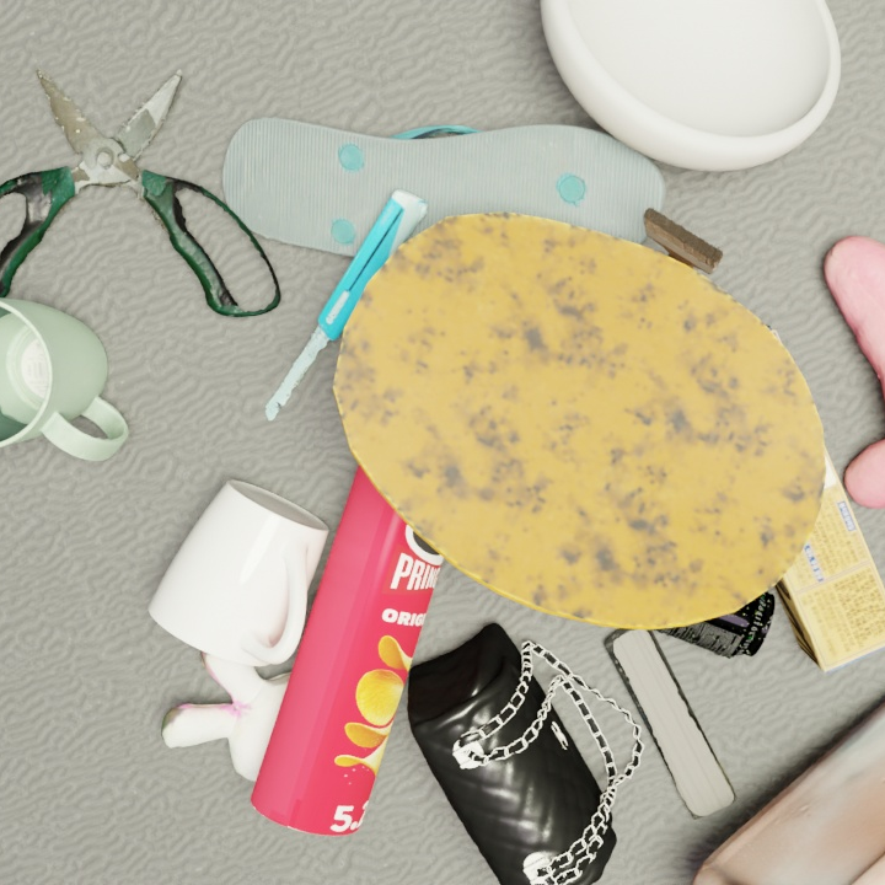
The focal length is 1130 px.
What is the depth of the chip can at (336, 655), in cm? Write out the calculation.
Edges: (397, 514), (296, 830)
Actual span across the view: about 19.9 cm
Apparent span = sqrt((397 - 296)^2 + (830 - 514)^2) = 332 px
Distance from the camera = focal length * actual span / apparent span = 1130 * 19.9 / 332 = 67.7 cm
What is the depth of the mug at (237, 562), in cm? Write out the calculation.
Edges: (283, 497), (204, 654)
Actual span across the view: about 10.4 cm
Apparent span = sqrt((283 - 204)^2 + (654 - 497)^2) = 176 px
Distance from the camera = focal length * actual span / apparent span = 1130 * 10.4 / 176 = 66.8 cm
